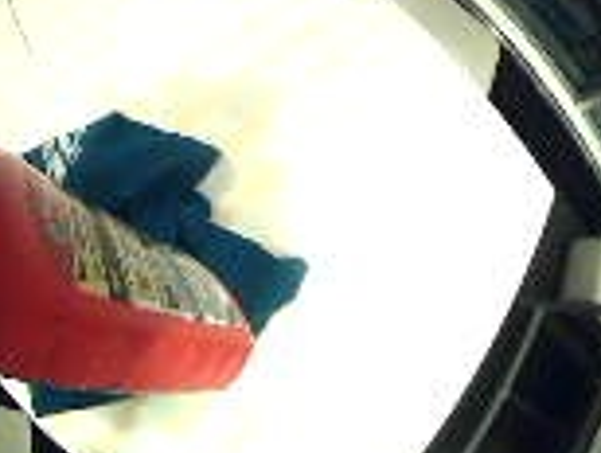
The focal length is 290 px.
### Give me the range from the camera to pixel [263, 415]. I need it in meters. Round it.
I'd estimate 0.35 meters.

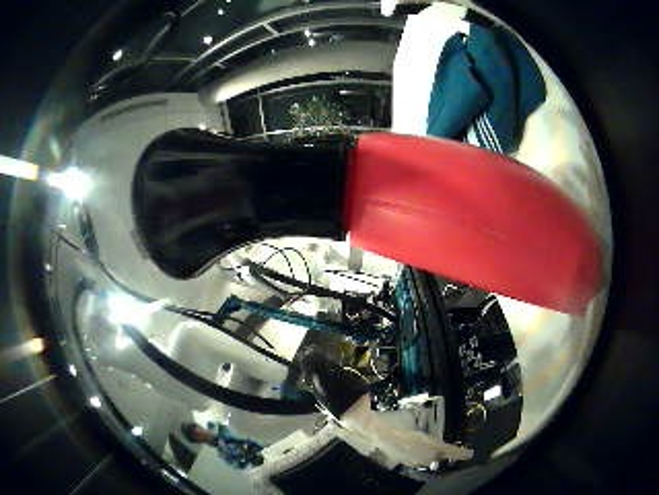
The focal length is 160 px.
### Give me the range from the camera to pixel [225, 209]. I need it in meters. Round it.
I'd estimate 0.03 meters.

